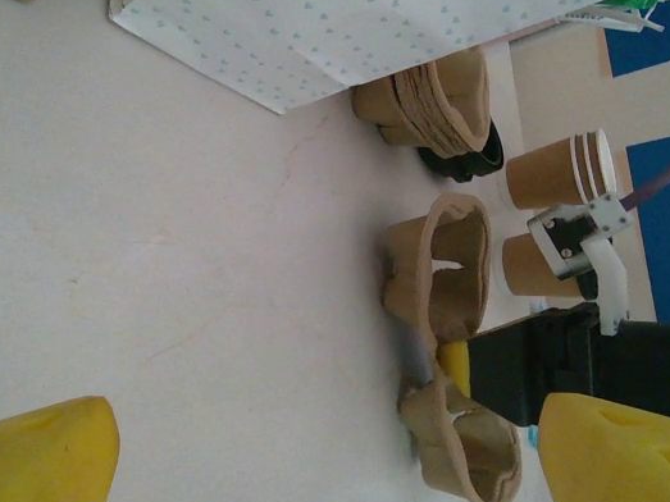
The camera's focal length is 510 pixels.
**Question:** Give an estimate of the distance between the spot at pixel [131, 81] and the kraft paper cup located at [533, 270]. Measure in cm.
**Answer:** Roughly 45.3 centimeters in a straight line.

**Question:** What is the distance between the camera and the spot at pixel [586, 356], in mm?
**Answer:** 264 millimeters, roughly.

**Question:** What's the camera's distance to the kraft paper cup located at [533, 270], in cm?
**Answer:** About 54.1 centimeters.

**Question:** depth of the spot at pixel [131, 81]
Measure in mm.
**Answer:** Close to 215 millimeters.

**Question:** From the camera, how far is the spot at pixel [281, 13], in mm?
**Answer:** It's 207 millimeters away.

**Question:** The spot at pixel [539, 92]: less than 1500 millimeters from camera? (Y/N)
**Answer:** Y.

